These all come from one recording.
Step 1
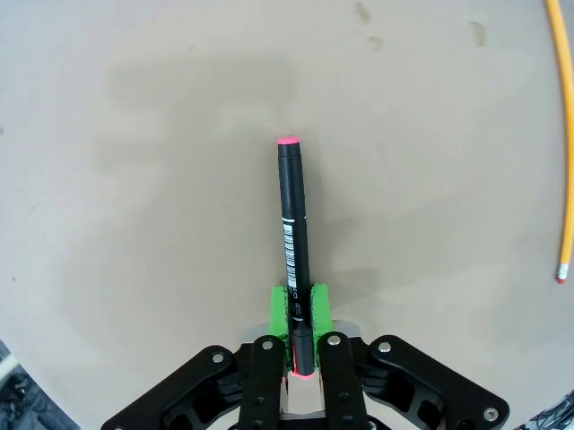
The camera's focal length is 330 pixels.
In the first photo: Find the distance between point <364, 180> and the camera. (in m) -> That's 0.142 m.
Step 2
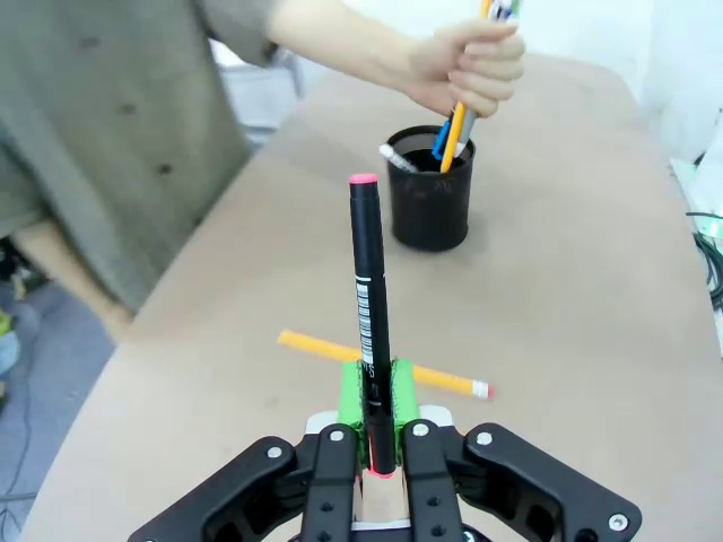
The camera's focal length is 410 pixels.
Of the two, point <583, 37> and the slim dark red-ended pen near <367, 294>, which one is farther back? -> Point <583, 37>, it's more distant.
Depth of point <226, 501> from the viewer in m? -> Around 0.078 m.
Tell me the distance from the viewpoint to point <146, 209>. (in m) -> Its depth is about 0.439 m.
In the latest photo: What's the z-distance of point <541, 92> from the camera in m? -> Roughly 0.601 m.
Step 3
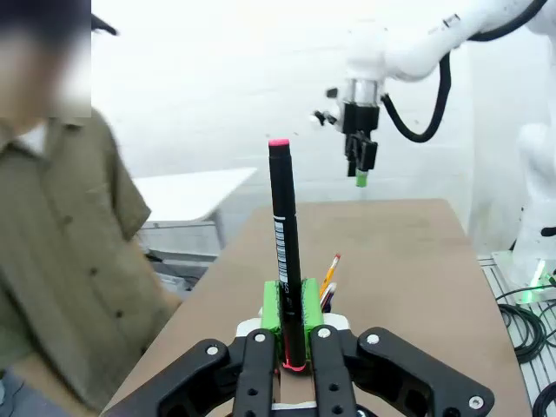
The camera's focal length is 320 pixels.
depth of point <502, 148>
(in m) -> 1.391 m or so.
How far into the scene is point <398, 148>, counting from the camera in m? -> Around 1.580 m.
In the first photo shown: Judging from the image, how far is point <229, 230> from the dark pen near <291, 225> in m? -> Looks like 0.032 m.
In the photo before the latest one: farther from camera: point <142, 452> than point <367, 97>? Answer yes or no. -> No
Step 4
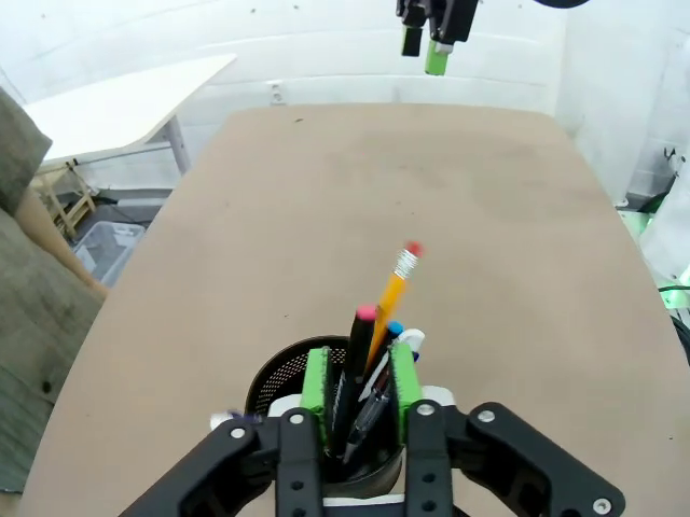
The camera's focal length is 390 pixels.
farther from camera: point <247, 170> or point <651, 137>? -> The farther one is point <651, 137>.
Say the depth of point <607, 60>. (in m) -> It's 1.123 m away.
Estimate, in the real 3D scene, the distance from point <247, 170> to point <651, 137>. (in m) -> About 1.849 m apart.
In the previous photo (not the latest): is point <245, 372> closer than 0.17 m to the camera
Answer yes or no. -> Yes
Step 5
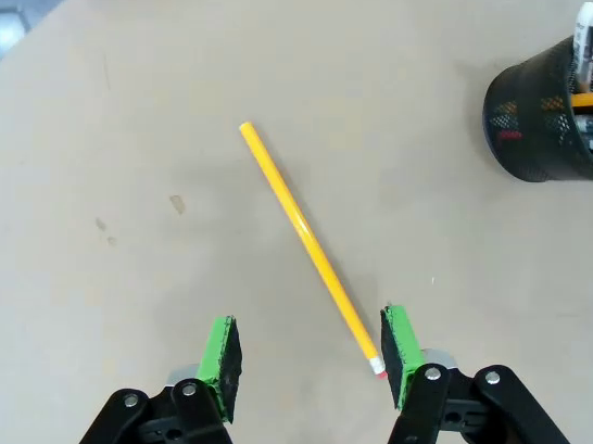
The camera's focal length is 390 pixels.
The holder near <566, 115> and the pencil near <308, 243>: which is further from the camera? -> I think the pencil.
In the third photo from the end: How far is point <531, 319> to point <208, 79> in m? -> Around 1.808 m, point to point.
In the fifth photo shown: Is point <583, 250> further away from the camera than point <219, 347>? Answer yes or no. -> Yes
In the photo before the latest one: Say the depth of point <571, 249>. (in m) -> Maybe 0.374 m.
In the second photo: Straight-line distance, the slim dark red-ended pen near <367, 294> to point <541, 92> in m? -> Straight line: 0.645 m.
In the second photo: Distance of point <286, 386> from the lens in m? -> The depth is 0.325 m.
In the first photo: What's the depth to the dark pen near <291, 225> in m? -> That's 0.135 m.
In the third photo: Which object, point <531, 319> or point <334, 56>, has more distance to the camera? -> That would be point <334, 56>.
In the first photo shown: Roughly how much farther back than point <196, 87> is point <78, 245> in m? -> Point <78, 245> is farther by 0.025 m.
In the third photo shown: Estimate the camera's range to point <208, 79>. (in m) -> 1.663 m.
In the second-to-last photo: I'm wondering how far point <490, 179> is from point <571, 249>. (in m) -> They're about 0.145 m apart.
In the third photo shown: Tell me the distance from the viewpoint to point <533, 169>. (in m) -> Depth: 0.540 m.
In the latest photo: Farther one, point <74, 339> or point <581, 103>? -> The more distant is point <74, 339>.
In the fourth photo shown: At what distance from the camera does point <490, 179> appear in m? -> 0.468 m.
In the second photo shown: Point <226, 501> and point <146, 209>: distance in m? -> Just about 0.446 m.
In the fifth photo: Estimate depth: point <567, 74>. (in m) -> That's 0.140 m.
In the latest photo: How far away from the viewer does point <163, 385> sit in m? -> Somewhere near 0.257 m.
